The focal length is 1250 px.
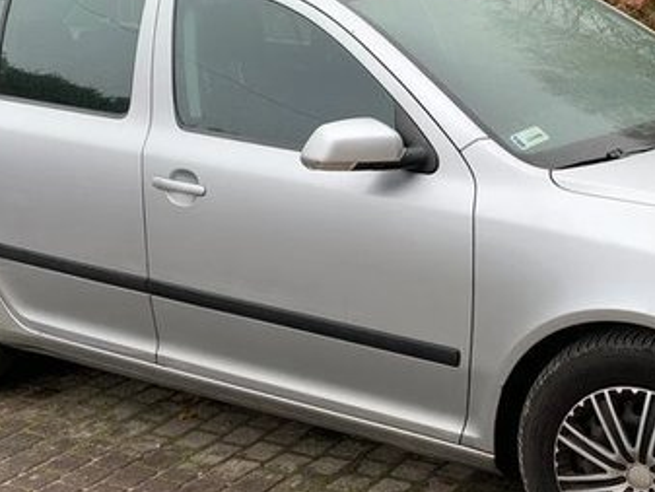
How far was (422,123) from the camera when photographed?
3.41m

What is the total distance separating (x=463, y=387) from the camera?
3.39 m

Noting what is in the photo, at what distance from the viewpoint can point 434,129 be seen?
339 centimetres

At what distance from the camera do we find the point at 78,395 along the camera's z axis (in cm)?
481

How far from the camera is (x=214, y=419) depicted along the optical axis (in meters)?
4.53

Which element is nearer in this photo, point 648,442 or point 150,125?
point 648,442

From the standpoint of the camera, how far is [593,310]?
3.06m

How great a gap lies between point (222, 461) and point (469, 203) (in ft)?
4.61

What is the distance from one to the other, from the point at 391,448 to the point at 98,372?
4.59 ft

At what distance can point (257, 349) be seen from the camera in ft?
12.5

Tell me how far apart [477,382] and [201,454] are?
1253mm

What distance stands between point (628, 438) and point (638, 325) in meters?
0.29

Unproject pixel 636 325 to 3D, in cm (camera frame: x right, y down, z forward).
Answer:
(76, 20, 304)

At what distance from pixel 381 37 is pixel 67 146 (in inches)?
46.7

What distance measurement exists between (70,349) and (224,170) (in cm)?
101

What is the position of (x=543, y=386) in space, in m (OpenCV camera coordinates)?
(0.56, 0.36, 3.21)

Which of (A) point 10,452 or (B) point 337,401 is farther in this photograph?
(A) point 10,452

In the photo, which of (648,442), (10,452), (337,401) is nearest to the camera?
(648,442)

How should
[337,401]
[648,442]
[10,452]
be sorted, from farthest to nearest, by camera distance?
[10,452] → [337,401] → [648,442]

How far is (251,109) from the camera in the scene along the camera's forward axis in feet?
12.5

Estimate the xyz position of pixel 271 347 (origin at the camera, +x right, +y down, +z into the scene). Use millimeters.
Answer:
(-163, 297, 3780)

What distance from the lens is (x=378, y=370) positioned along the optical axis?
3555 millimetres
